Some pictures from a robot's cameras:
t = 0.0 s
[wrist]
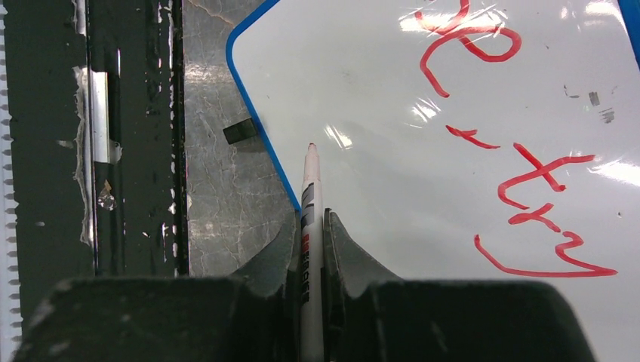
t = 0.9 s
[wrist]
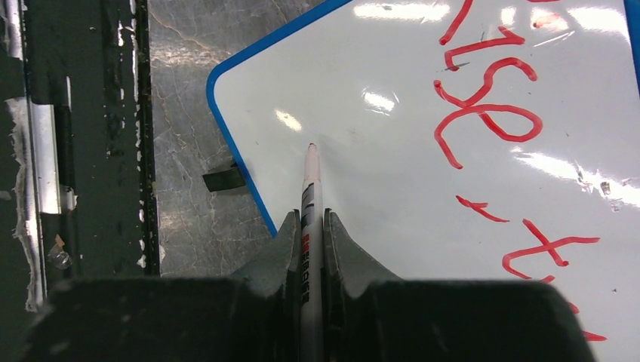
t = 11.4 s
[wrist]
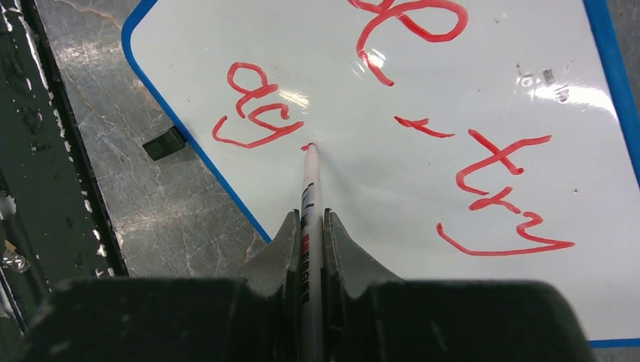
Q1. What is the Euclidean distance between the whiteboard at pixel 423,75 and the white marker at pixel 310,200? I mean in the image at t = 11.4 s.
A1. I'd say 3.0 in.

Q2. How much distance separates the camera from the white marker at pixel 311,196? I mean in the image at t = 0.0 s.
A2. Roughly 6.0 in from the viewpoint.

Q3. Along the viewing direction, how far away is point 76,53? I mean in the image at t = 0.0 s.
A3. Point 76,53 sits about 9.5 in away.

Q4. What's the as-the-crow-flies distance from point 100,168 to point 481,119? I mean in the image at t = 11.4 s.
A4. The distance is about 9.3 in.

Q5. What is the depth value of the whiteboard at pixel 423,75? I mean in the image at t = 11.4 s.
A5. Around 5.9 in.

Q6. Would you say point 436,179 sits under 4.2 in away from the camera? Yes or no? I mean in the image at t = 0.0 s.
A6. No.

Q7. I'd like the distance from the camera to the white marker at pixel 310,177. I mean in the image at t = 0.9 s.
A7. About 6.4 in from the camera.

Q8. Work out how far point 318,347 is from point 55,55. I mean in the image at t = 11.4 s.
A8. Just about 9.4 in.

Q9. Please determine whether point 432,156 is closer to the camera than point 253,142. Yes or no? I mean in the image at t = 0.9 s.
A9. Yes.

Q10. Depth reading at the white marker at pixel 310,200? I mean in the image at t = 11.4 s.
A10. I'd estimate 5.8 in.

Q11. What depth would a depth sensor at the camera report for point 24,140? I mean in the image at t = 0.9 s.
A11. Close to 7.8 in.

